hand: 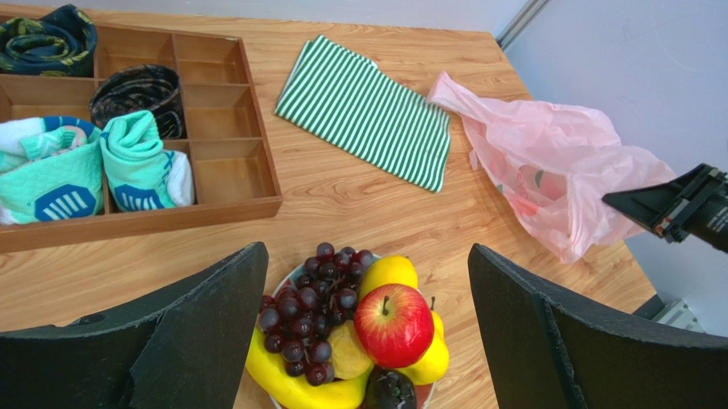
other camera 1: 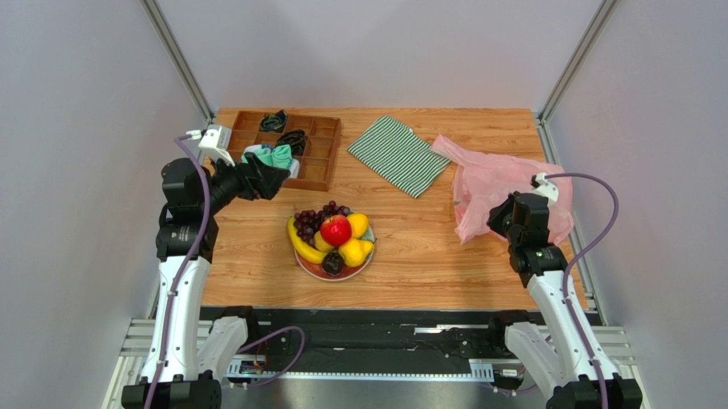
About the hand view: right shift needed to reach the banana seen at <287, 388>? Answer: No
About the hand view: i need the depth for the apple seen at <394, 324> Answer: 33.3 centimetres
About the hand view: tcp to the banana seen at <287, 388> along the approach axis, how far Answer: 0.7 centimetres
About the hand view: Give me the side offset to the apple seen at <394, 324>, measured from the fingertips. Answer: Right: 2.3 centimetres
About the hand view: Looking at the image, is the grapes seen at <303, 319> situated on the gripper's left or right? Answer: Left
